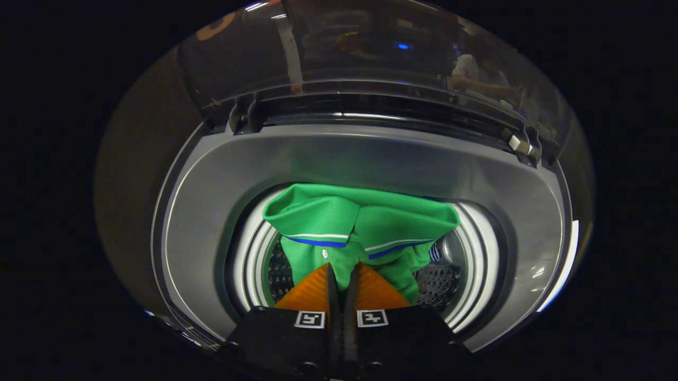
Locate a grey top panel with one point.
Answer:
(371, 159)

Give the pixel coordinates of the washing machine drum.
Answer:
[476,254]

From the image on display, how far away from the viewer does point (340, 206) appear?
121 mm

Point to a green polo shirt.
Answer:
(365,219)

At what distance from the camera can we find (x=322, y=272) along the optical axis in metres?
0.120

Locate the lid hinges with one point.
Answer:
(522, 145)

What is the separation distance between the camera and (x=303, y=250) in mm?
141

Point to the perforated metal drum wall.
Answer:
(442, 286)
